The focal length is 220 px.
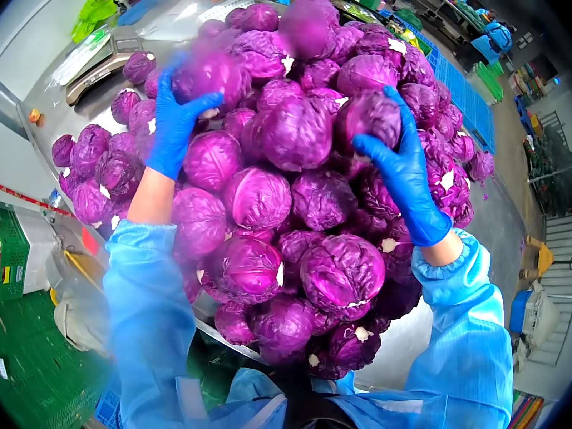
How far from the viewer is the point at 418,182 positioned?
8.71 inches

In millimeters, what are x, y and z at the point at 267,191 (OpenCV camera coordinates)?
(-27, -34, 328)

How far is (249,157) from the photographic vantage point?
0.381 meters

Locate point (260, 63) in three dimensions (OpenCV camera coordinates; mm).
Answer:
(-46, -288, 348)

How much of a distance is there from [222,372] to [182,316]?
768 millimetres

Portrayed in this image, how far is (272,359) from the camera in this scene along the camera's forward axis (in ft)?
1.306

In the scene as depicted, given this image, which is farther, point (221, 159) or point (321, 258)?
point (221, 159)

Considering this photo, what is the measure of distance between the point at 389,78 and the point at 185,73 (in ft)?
1.108

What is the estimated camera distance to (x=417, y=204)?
222 mm

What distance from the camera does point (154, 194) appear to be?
255 mm

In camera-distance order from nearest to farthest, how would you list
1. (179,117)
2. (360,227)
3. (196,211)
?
(179,117) → (196,211) → (360,227)

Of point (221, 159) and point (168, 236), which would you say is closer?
point (168, 236)

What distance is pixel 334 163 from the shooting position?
386 mm

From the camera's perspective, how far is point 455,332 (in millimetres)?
196

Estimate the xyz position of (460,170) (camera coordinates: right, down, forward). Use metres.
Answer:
(0.480, -0.115, 0.456)

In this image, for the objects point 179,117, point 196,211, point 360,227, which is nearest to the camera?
point 179,117

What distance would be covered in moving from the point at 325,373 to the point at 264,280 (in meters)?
0.286

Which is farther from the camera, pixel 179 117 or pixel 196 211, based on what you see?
pixel 196 211

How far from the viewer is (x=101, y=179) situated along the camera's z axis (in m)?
0.316

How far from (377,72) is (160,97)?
1.155 ft

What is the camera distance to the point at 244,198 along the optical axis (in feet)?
1.089

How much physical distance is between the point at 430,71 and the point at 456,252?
1.414 ft

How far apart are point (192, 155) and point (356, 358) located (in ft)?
1.552
